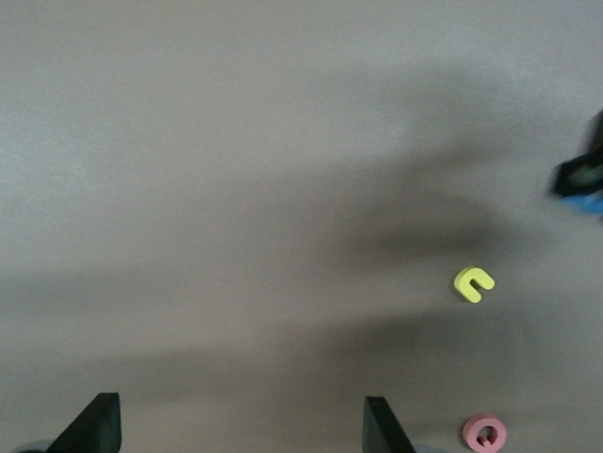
Input: Which half of the photo could be discarded by mistake without losing the red letter near x=486, y=435, right or left? Answer in JSON.
Output: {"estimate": "left"}
Input: To spot the yellow letter near x=468, y=282 near the beginning of an edge-to-edge sweep of the photo, should the sweep begin at the left or right edge? Answer in JSON.
Output: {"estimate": "right"}
